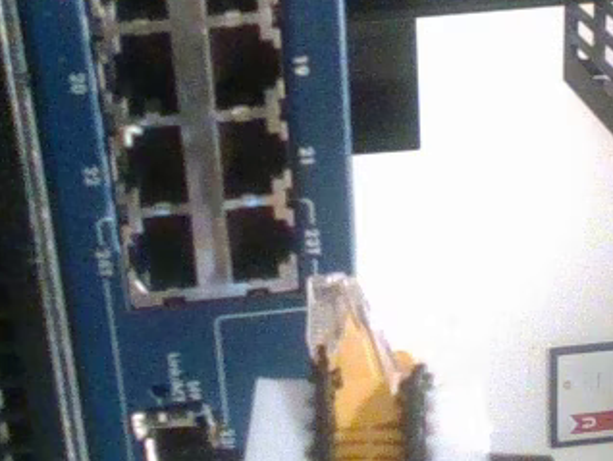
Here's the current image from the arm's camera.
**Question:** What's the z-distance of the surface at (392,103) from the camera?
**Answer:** ~3.00 m

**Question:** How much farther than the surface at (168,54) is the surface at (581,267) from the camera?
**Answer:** ~3.07 m

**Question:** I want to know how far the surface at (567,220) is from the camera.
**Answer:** ~3.15 m

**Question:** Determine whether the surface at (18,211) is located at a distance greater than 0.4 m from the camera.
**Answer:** Nope

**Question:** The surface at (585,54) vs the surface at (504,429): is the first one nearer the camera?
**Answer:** Yep

